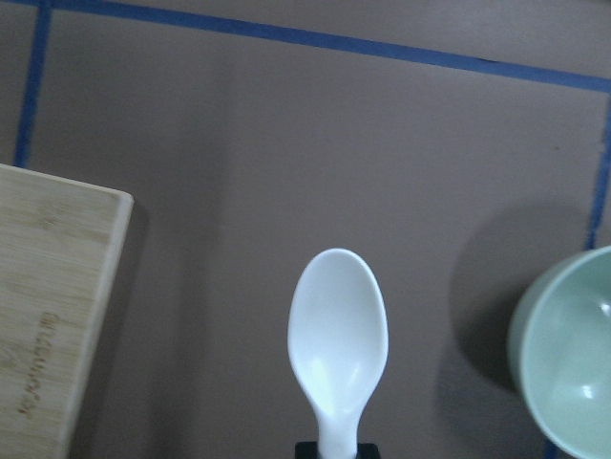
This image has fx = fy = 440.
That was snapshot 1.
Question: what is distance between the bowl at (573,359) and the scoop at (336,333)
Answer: 24.0 cm

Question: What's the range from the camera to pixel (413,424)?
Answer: 31.1 cm

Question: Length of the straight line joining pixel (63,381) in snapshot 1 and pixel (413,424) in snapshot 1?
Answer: 23.5 cm

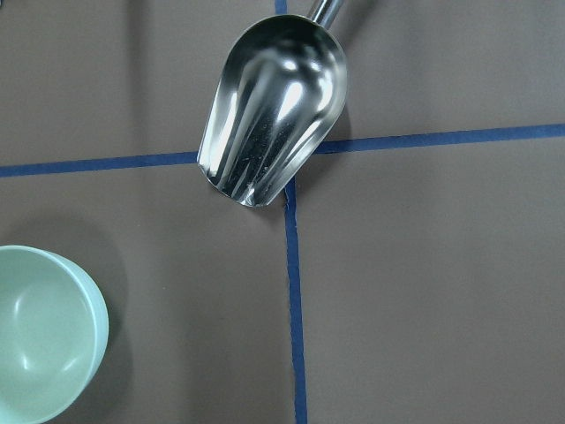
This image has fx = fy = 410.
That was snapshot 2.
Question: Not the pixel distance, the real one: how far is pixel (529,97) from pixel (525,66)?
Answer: 2.5 cm

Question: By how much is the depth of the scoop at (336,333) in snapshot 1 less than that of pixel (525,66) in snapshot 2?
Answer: 17.1 cm

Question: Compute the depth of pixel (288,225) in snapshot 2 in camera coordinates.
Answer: 34.2 cm

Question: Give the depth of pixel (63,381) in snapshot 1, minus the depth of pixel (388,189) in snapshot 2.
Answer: -5.1 cm

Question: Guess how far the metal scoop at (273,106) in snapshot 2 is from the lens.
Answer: 31.9 cm

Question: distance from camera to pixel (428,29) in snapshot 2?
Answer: 33.3 cm

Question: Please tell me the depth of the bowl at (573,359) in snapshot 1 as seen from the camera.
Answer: 30.7 cm

